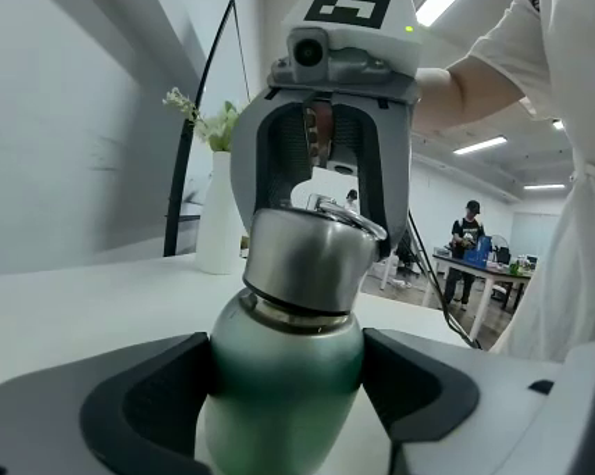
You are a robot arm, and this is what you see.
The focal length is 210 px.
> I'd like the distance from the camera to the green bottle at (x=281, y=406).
8 cm
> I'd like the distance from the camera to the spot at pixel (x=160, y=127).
83 cm
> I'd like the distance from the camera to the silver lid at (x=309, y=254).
8 cm
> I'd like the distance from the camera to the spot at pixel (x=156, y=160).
88 cm
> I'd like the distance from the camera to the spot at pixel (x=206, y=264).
40 cm
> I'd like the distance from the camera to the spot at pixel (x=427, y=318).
36 cm
